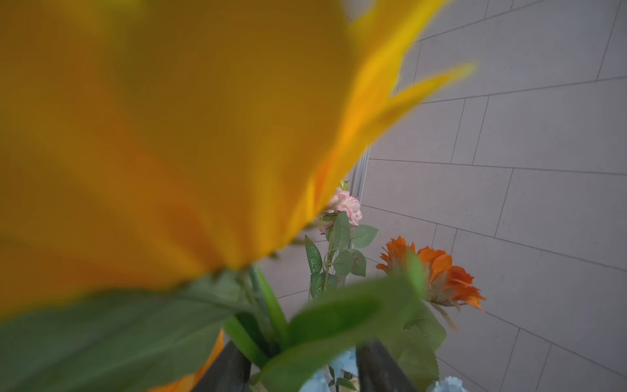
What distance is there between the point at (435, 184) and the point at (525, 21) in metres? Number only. 0.29
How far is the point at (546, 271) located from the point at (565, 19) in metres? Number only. 0.37
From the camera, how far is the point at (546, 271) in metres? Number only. 0.35
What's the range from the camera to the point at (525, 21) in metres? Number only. 0.37
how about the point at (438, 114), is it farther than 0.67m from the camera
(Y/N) N
